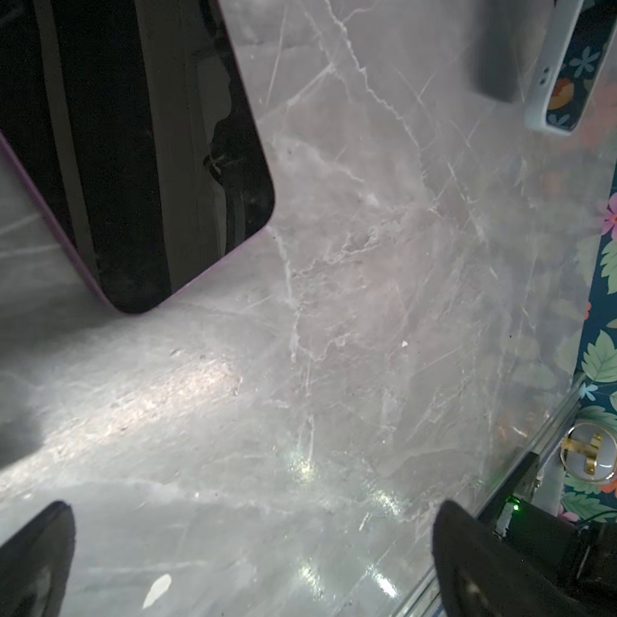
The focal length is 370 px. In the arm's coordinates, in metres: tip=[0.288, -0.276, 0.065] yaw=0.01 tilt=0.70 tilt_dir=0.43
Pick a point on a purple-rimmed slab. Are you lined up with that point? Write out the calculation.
Purple-rimmed slab: pixel (115, 122)
Going straight down, the gripper lands at: (163, 433)
Error right in the picture ~ -0.013 m
Error up in the picture ~ 0.097 m
Picture right, in the arm's axes = (cos(yaw), sin(yaw)) = (cos(0.01), sin(0.01)) = (1.000, 0.010)
Picture up, in the arm's axes = (-sin(yaw), cos(yaw)) = (-0.010, 1.000)
Move = error right * picture right + error up * picture up = -0.013 * (1.000, 0.010) + 0.097 * (-0.010, 1.000) = (-0.014, 0.097) m
Target = tip + move = (0.288, -0.276) + (-0.014, 0.097) = (0.274, -0.179) m
Length of the move = sqrt((-0.014)**2 + 0.097**2) = 0.098 m
Lined up (within 0.02 m)? 0.098 >= 0.02, so no
